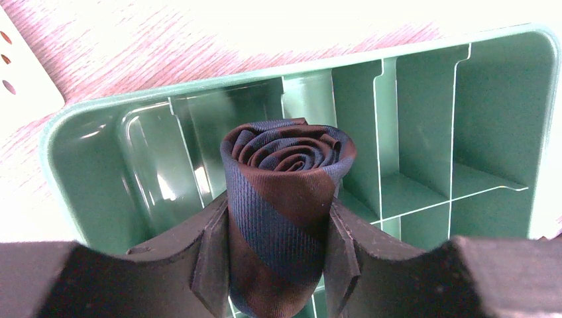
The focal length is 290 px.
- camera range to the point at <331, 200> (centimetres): 11.1
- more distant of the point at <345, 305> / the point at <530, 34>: point at <530, 34>
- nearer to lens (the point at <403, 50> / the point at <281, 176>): point at <281, 176>
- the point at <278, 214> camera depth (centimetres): 10.2
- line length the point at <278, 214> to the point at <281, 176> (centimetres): 1.4
